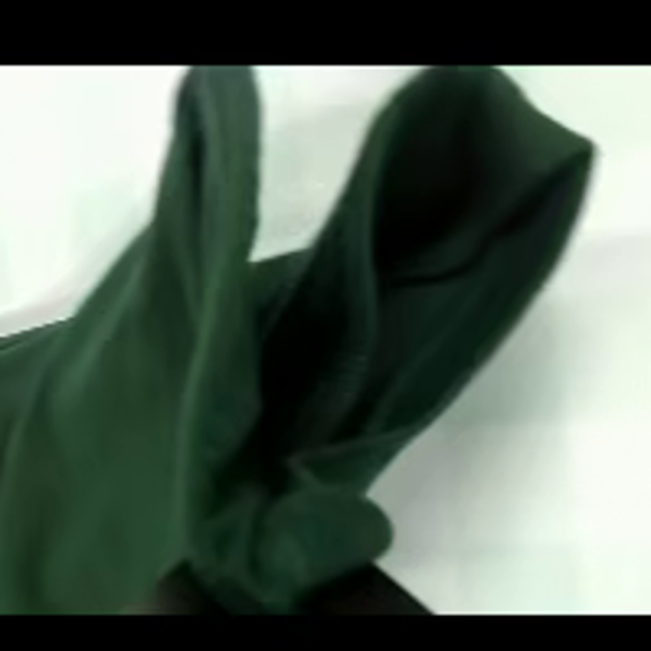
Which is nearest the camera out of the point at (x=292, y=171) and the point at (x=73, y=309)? point at (x=292, y=171)
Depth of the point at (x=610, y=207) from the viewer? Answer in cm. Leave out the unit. 22.8
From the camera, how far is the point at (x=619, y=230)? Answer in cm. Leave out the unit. 22.7
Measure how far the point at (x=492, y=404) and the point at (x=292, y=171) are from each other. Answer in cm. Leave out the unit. 10.9
